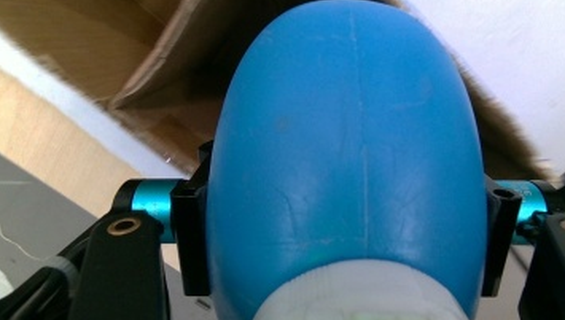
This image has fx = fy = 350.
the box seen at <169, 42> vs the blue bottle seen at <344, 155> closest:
The blue bottle.
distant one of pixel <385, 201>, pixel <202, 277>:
Pixel <202, 277>.
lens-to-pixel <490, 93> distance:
27.4 centimetres.
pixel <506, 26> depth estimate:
25.7 centimetres.
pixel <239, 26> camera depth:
26.4 centimetres.
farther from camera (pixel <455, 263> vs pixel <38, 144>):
Pixel <38, 144>.
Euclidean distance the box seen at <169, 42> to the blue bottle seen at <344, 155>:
8.5 centimetres.
